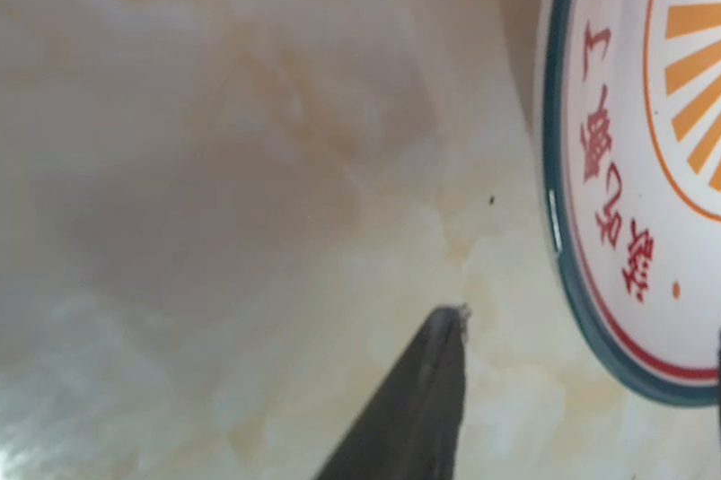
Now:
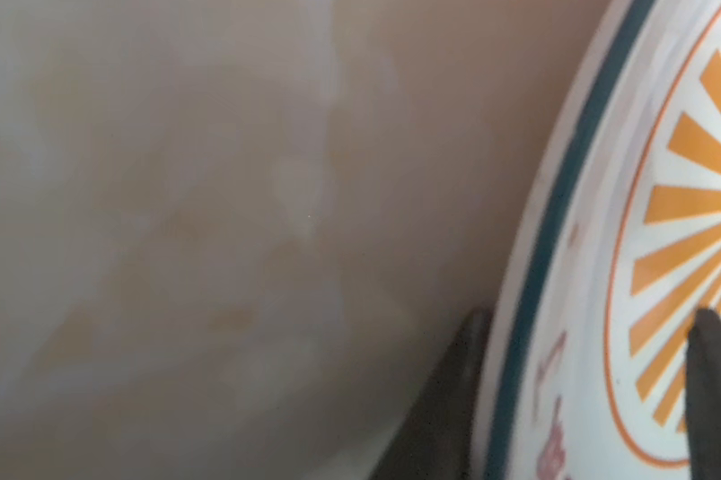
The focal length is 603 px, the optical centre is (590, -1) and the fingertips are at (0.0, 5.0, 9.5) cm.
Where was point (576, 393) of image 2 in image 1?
[619, 94]
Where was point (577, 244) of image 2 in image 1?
out of view
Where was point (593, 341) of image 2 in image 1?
[633, 58]
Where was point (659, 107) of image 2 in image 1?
out of view
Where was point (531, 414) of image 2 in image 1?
[580, 67]
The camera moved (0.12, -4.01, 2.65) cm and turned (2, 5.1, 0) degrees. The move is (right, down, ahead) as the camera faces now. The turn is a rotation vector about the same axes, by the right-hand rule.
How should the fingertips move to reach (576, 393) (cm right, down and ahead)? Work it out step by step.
In image 1: (619, 94)
Lens distortion: small
Without the rotation = (619, 94) rotated by (-2, -5.1, 0) degrees = (565, 116)
Parallax in y = 116 - 393 = -277 px
Pixels from centre = 116 - (-1) = 117 px
Depth = (focal length × move down - pixels from centre × move ahead) / parallax = (603 × (-4.01) - 117 × 2.65) / (-277) = (-2418.03 - 310.05) / (-277) = -2728.08 / (-277) = 9.8 cm
Right of the camera ≈ -0.2 cm
Down from the camera ≈ 6.0 cm
Offset = (right, down, depth) - fingertips = (-0.2, 6.0, 9.8) - (0.0, 5.0, 9.5) = (-0.2, 1.0, 0.3) cm
Would closing now pinch that exact spot? maybe
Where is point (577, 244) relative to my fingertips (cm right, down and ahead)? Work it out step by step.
In image 1: out of view, so can't triangulate
Depth ≈ 8.9 cm
Right of the camera ≈ -0.2 cm
Down from the camera ≈ 3.4 cm
Offset = (right, down, depth) - fingertips = (-0.2, 3.4, 8.9) - (0.0, 5.0, 9.5) = (-0.2, -1.6, -0.6) cm
Would closing now pinch that exact spot? maybe
